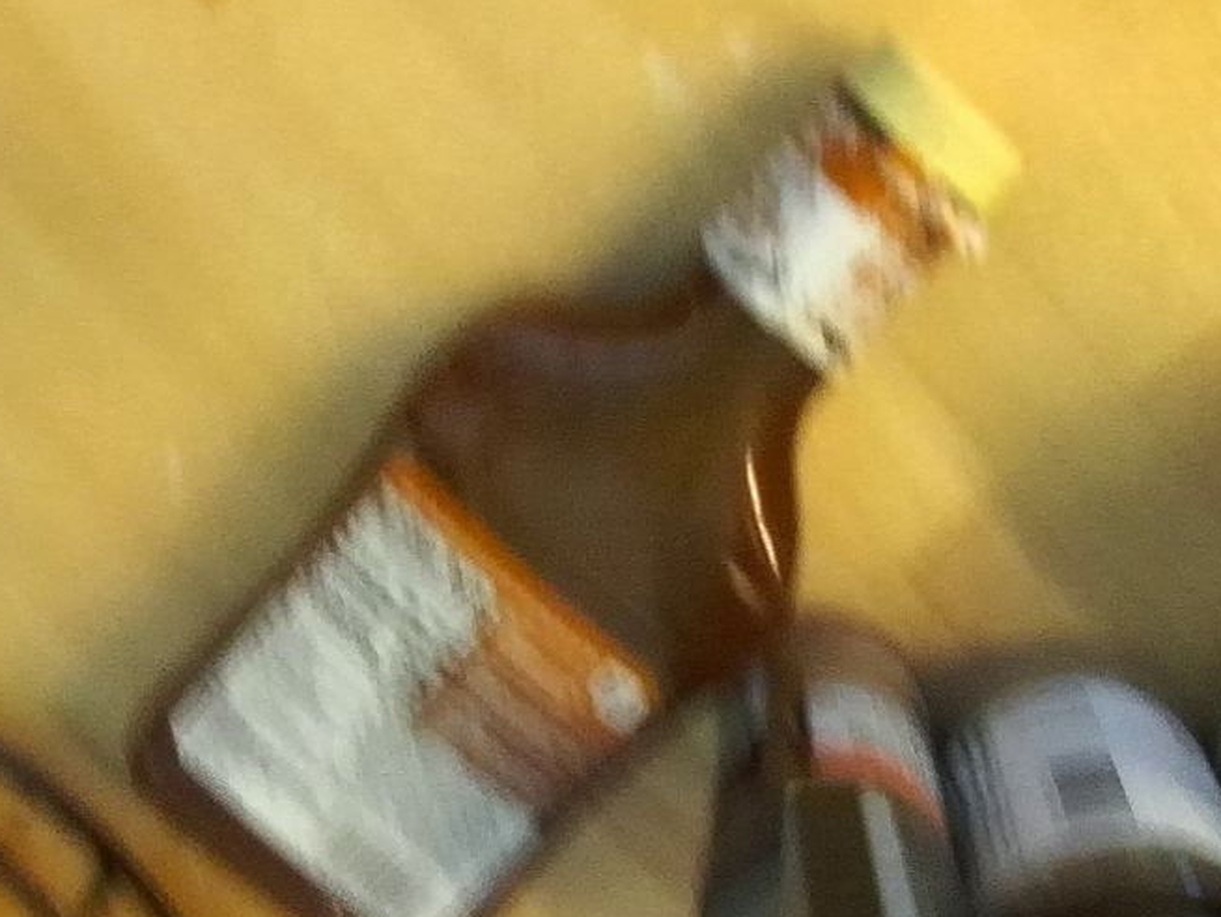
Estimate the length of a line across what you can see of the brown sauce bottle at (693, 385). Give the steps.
Real size ≈ 19.0 cm
Opposite edges: (278, 898), (940, 82)
Apparent size = √((940 - 278)² + (898 - 82)²) = 1051 px
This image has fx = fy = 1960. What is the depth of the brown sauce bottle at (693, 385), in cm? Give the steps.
Depth = focal length · real size / apparent size = 1960 · 19.0 / 1051 = 35.4 cm
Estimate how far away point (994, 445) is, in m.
0.389
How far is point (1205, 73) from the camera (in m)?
0.360
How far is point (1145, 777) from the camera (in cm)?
34.0
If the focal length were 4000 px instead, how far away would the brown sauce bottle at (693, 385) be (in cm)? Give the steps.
Depth = focal length · real size / apparent size = 4000 · 19.0 / 1051 = 72.3 cm
